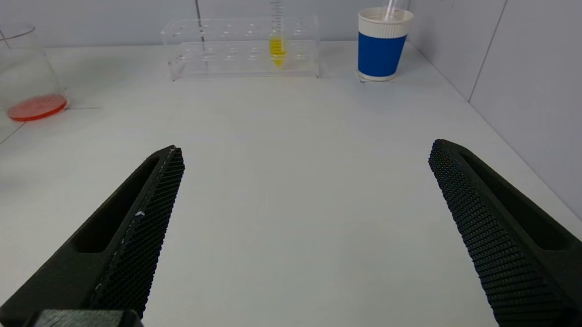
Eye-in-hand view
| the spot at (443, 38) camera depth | 52.2 cm |
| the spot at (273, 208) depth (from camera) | 29.7 cm |
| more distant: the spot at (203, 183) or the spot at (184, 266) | the spot at (203, 183) |
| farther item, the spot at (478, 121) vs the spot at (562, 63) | the spot at (478, 121) |
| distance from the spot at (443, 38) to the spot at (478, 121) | 17.9 cm |
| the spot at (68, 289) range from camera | 6.5 cm |
